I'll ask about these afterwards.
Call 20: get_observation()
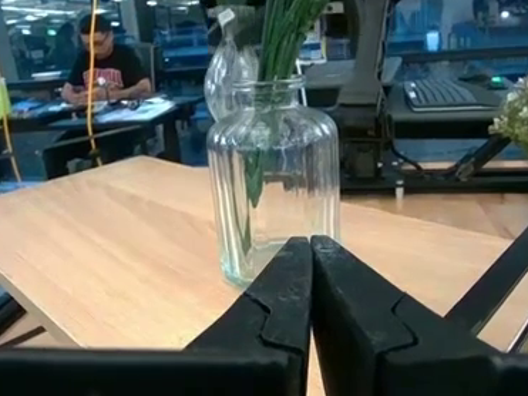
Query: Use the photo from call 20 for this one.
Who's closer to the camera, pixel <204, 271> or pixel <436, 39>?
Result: Pixel <204, 271>
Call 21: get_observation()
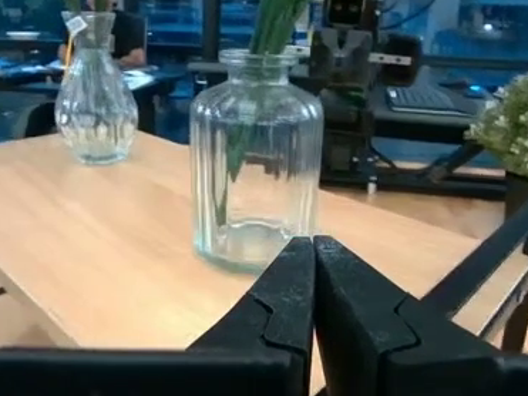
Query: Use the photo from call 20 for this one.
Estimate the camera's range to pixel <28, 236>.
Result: 309 millimeters
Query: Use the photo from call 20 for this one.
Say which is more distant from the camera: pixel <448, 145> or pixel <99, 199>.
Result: Pixel <448, 145>
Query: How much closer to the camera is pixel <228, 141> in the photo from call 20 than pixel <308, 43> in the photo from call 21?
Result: 365 millimeters
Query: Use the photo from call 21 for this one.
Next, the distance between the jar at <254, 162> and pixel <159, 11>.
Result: 3507 millimeters
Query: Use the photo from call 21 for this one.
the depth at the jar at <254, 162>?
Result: 207 millimeters
